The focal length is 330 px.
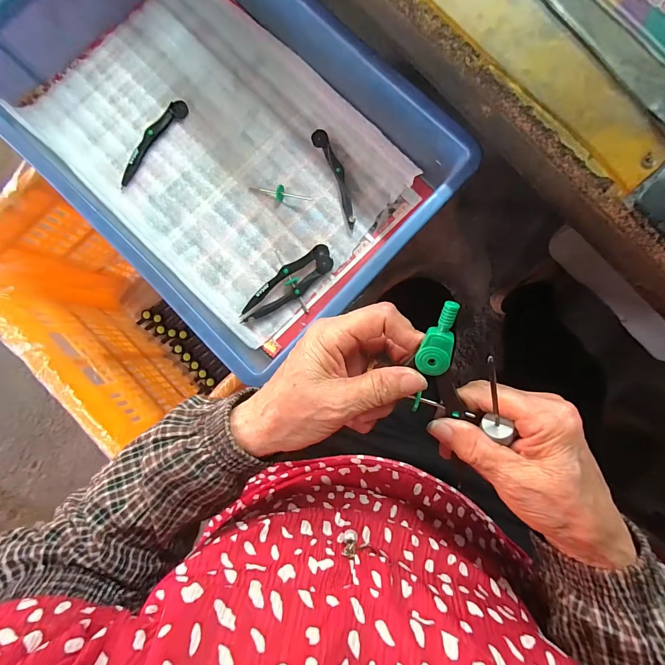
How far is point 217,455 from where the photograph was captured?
0.683 feet

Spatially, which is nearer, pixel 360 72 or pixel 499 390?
pixel 499 390

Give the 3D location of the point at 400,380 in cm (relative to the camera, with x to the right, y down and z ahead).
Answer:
(4.1, 2.9, 20.2)

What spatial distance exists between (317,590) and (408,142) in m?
0.384

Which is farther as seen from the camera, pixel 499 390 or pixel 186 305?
pixel 186 305

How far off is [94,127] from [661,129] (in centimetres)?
52.1

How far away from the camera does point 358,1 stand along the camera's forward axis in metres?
0.284

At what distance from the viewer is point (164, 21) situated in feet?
1.266

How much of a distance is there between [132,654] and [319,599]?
90 millimetres

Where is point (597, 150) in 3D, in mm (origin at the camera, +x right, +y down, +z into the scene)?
(175, -120, 220)

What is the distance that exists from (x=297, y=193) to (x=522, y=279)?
675 millimetres

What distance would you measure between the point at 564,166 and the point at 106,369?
0.537 m

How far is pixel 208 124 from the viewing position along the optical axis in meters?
0.373

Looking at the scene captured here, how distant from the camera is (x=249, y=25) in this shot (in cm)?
37.8

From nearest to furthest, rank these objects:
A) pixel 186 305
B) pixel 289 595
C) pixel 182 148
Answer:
pixel 289 595
pixel 186 305
pixel 182 148

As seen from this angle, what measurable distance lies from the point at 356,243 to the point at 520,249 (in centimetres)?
63.5

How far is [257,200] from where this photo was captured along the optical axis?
14.42 inches

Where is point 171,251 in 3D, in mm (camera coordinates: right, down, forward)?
(-174, -87, 359)

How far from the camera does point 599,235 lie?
0.850ft

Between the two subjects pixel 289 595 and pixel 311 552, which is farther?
pixel 311 552

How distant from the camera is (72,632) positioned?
0.535 feet

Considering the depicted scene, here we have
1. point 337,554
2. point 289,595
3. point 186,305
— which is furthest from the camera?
point 186,305

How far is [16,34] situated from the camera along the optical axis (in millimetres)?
329
